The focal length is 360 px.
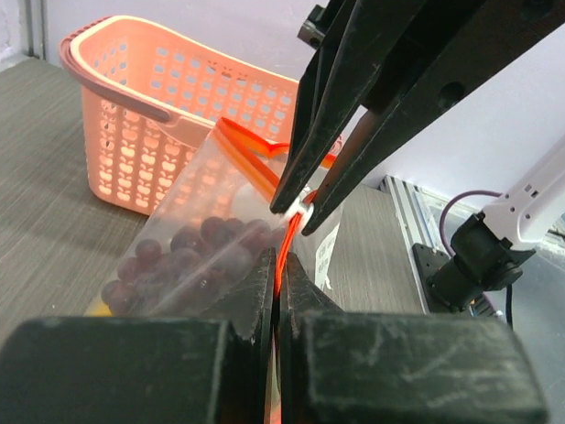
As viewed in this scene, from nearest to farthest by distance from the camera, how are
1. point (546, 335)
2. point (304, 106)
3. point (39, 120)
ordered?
1. point (304, 106)
2. point (39, 120)
3. point (546, 335)

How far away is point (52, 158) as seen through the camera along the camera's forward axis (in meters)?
0.460

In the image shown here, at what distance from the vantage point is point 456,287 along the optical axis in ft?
1.676

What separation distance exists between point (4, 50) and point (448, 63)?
0.737 meters

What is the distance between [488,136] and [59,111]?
0.782 m

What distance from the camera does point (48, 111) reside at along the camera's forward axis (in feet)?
1.725

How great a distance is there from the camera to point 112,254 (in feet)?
1.289

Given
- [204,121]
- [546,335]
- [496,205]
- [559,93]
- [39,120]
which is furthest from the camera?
[559,93]

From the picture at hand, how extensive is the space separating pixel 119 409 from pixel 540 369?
668 mm

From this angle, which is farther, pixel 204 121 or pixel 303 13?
pixel 303 13

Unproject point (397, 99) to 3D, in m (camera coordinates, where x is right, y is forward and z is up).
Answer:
(0.042, 0.132, 0.041)

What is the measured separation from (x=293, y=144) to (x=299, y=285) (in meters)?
0.085

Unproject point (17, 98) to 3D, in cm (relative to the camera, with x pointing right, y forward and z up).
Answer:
(-38.8, 52.0, 16.6)

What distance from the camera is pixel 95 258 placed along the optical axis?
0.380m

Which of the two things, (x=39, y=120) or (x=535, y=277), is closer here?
(x=39, y=120)

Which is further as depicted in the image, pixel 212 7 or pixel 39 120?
pixel 212 7

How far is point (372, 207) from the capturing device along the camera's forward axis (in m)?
0.676

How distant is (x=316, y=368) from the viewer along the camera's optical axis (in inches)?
1.25

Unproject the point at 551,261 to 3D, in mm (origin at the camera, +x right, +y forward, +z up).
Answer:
(600, 793, -110)

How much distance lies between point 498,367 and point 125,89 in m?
0.353

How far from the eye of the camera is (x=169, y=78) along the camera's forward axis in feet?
1.632

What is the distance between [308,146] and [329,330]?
11.5 cm

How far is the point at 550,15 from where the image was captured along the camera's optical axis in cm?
10.5
